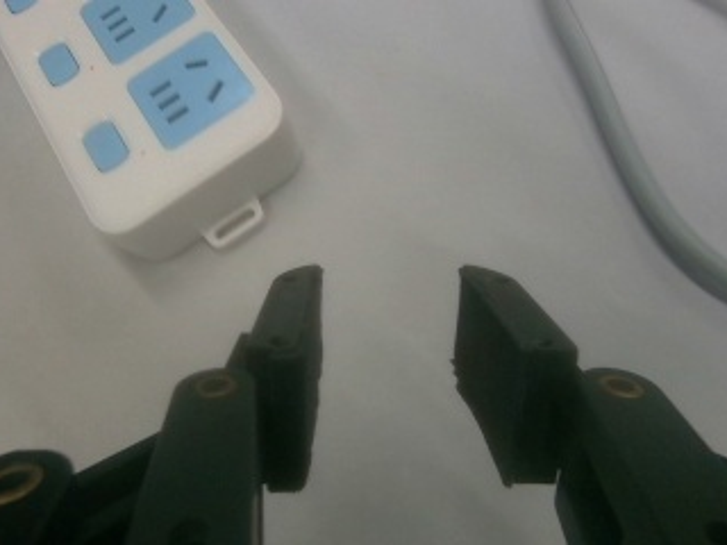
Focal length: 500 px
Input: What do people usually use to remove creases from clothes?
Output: An iron
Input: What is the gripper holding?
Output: Nothing, it's empty.
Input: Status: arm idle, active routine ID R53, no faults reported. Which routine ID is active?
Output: The active routine ID is R53.
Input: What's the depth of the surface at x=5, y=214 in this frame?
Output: 18.6 cm
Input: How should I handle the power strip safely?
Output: Grip it by its plastic sides and keep fingers and metal out of the socket slots.
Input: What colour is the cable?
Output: The cable is grey.
